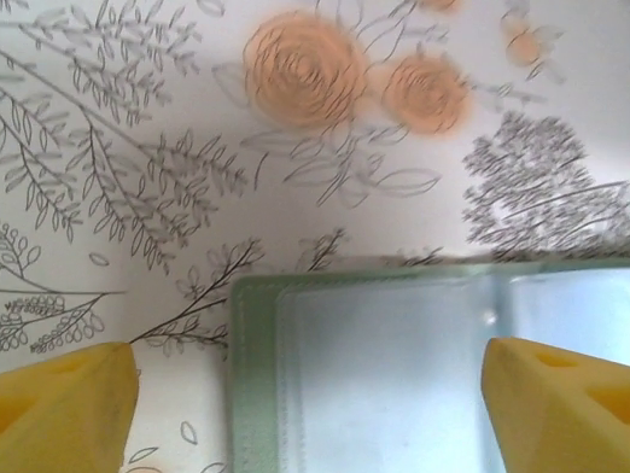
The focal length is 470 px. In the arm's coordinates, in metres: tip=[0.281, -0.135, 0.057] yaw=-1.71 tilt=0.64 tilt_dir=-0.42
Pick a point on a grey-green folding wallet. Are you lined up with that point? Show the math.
Grey-green folding wallet: pixel (355, 366)
Spot straight below the gripper: (279, 330)
Offset right in the picture ≈ 0.024 m
Offset up in the picture ≈ -0.012 m
Picture right, in the arm's axes = (cos(yaw), sin(yaw)) = (cos(-1.71), sin(-1.71)) = (-0.139, -0.990)
Picture up, in the arm's axes = (-sin(yaw), cos(yaw)) = (0.990, -0.139)
Move = offset right * picture right + offset up * picture up = 0.024 * (-0.139, -0.990) + (-0.012) * (0.990, -0.139) = (-0.015, -0.022) m
New position = tip + move = (0.281, -0.135) + (-0.015, -0.022) = (0.266, -0.157) m
Length of the move = sqrt((-0.015)^2 + (-0.022)^2) = 0.027 m
Lined up (within 0.02 m)? 0.027 >= 0.02, so no
